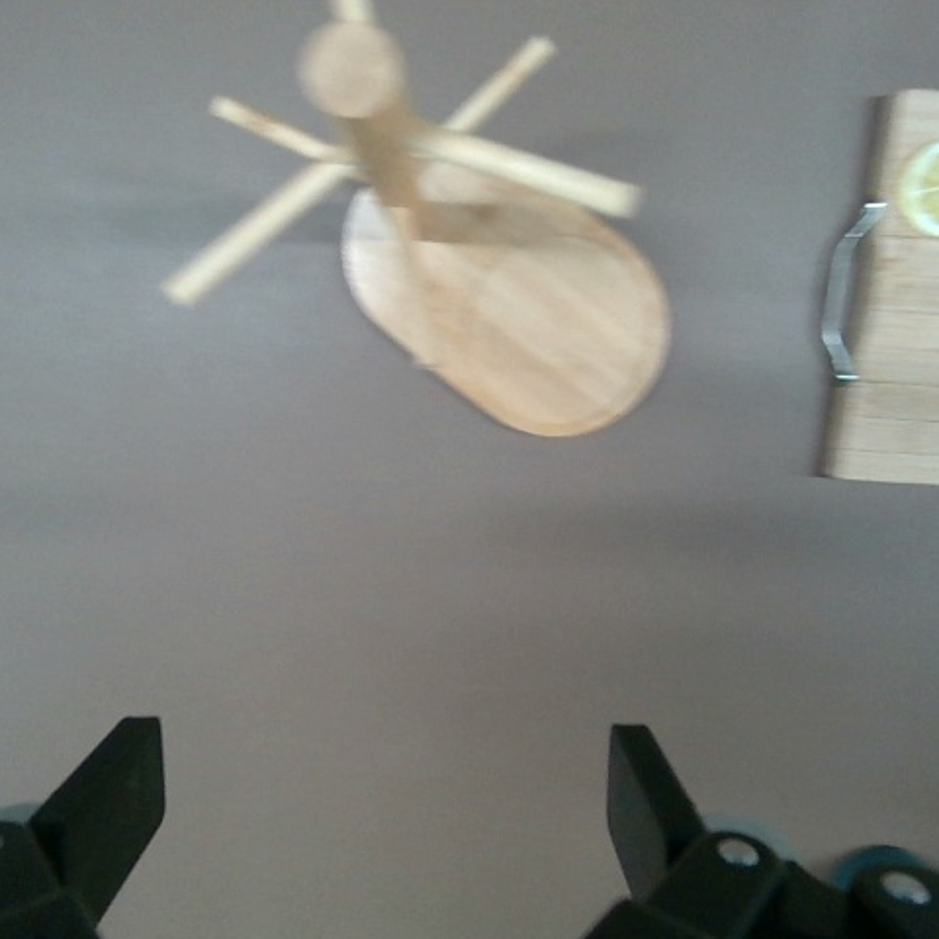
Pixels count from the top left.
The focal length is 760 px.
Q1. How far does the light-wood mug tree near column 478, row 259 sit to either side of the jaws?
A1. 4cm to the right

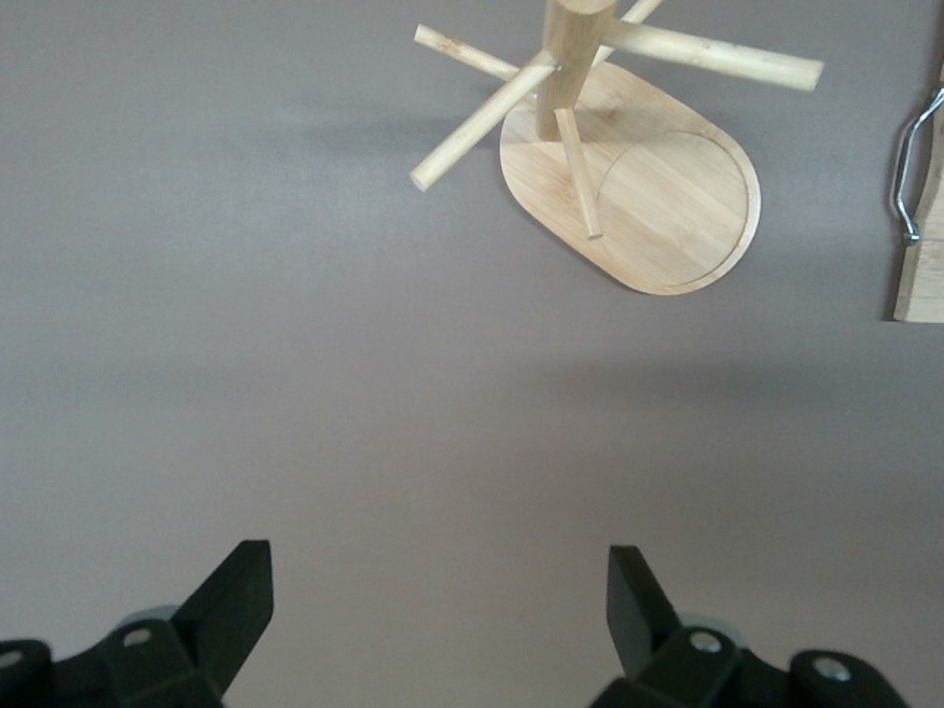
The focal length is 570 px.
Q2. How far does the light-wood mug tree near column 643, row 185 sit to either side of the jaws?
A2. 14cm to the right

